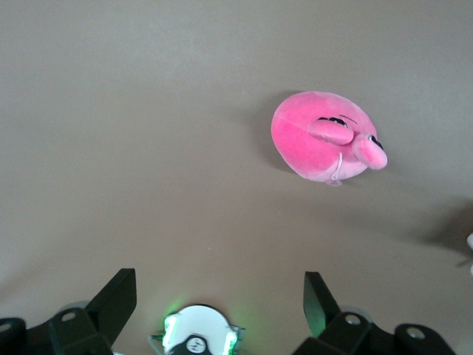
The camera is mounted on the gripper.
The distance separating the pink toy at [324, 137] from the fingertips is 29cm.
